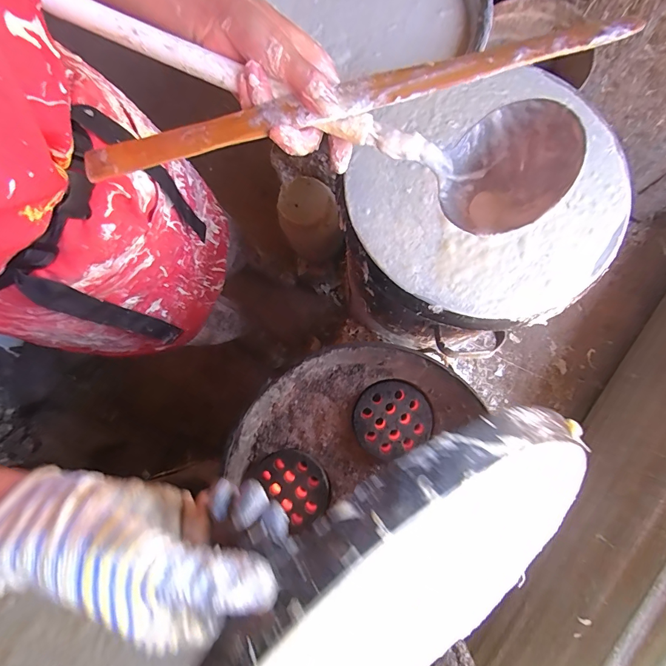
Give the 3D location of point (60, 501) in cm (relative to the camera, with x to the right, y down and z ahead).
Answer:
(-15.0, 9.3, 20.9)

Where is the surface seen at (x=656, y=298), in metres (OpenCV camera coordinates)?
(1.222, -0.129, 1.436)

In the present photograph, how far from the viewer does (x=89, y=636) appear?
43.0 centimetres

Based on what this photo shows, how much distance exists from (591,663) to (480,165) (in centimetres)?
102.5

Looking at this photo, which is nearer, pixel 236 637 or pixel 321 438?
pixel 236 637

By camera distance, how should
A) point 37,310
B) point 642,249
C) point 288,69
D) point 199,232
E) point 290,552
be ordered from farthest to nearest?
point 642,249 > point 199,232 > point 37,310 > point 288,69 > point 290,552

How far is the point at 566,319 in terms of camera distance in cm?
135.7

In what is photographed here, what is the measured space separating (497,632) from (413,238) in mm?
1033

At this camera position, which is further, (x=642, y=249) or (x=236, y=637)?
(x=642, y=249)

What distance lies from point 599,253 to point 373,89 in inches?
15.93

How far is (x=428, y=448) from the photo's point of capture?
227 mm

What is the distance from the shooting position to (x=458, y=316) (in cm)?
49.4

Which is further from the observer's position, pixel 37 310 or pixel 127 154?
pixel 37 310

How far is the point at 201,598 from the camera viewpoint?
0.187 m

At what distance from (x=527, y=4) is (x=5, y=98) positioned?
138.4 centimetres

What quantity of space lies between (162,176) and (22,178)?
26.5 centimetres

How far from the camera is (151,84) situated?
1.540 feet

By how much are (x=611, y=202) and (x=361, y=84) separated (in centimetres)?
44.5

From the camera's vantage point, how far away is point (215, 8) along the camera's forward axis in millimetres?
272

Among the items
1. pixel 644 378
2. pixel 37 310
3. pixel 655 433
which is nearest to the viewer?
pixel 37 310

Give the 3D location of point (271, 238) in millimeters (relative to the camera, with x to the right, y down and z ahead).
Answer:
(-252, -388, 1556)

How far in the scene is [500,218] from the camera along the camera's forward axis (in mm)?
268

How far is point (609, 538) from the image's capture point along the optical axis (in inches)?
34.60
